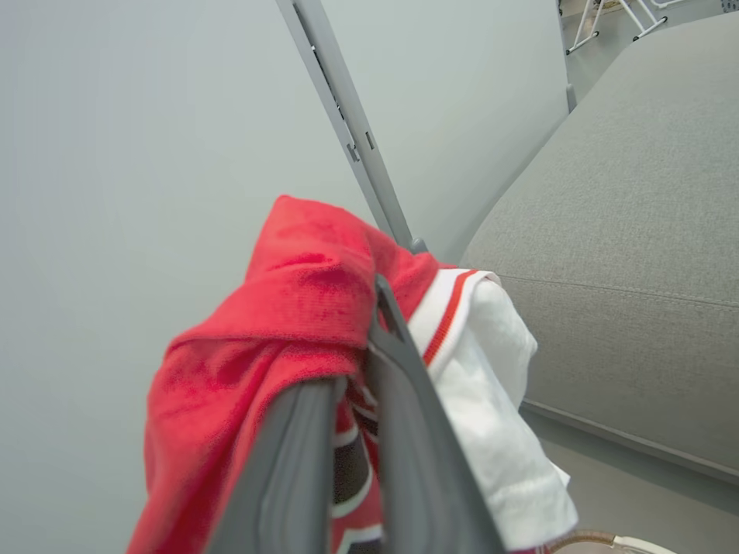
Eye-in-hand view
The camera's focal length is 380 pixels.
Who is nearer to the camera, the grey seat near (662, 230) or the point at (614, 500)?

The grey seat near (662, 230).

Say how far the point at (691, 386) is from the point at (504, 211). Use cm.

34.3 cm.

Given the point at (436, 133) and the point at (64, 163), return the one farther from the camera.

The point at (436, 133).

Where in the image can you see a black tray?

No black tray in this image.

